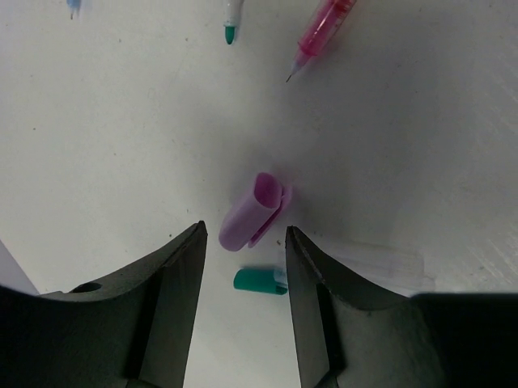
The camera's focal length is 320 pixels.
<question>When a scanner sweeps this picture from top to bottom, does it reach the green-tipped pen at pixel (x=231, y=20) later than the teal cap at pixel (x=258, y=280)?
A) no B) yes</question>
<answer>A</answer>
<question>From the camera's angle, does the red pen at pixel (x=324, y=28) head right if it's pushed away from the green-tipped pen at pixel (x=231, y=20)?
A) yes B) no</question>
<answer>A</answer>
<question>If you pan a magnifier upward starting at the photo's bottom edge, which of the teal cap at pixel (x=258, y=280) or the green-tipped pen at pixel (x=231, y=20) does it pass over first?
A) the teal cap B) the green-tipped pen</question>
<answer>A</answer>
